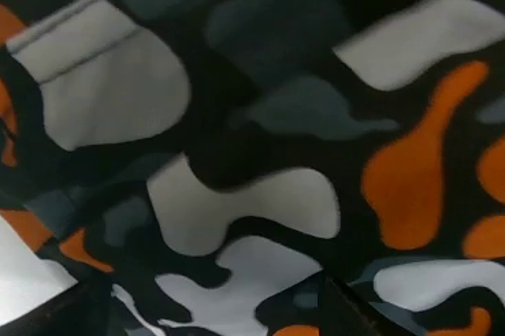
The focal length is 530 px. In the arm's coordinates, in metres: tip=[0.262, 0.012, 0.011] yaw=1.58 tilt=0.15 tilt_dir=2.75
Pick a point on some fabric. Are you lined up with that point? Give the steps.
Fabric: pixel (218, 96)
Going straight down, the gripper lands at: (216, 274)
Gap right in the image: about 0.001 m
Gap up in the image: about 0.058 m
Image right, in the arm's axes = (cos(yaw), sin(yaw)) = (cos(1.58), sin(1.58)) = (-0.009, 1.000)
Image up, in the arm's axes = (-sin(yaw), cos(yaw)) = (-1.000, -0.009)
Move = gap right * image right + gap up * image up = 0.001 * (-0.009, 1.000) + 0.058 * (-1.000, -0.009) = (-0.058, 0.000) m
Target = tip + move = (0.262, 0.012) + (-0.058, 0.000) = (0.204, 0.012) m
Length of the move = sqrt((-0.058)^2 + 0.000^2) = 0.058 m
Lined up (within 0.02 m)? 0.058 >= 0.02, so no
